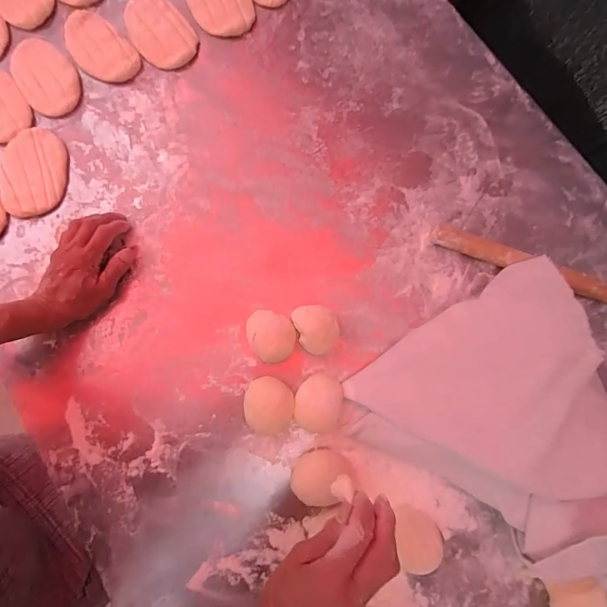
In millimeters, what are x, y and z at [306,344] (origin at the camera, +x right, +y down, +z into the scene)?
(4, 49, 451)

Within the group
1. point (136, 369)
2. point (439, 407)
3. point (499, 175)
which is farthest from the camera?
point (499, 175)

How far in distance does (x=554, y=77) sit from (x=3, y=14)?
45.67 inches

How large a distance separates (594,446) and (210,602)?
1.422 feet

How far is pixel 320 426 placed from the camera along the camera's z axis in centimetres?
45.2

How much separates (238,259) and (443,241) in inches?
10.67

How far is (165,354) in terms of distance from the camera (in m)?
0.468

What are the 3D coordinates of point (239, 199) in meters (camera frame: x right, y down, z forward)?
(-0.088, -0.144, 0.509)

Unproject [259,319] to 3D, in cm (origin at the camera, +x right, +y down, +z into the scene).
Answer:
(-5.3, 1.9, 45.4)

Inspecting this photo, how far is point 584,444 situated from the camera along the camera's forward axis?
36.5 cm

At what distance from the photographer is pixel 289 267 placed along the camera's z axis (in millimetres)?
494

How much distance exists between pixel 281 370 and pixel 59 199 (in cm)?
38.1

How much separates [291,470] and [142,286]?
295 mm

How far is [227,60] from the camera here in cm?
55.7

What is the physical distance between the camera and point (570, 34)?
2.662 ft

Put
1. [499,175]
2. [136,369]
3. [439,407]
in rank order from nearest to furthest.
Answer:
[439,407] < [136,369] < [499,175]

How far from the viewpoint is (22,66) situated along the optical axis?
54.1 centimetres

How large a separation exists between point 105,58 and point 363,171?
0.418m

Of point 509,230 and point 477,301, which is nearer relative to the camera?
point 477,301

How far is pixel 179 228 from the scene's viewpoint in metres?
0.501

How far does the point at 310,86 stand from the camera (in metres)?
0.548

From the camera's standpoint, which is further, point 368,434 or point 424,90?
point 424,90
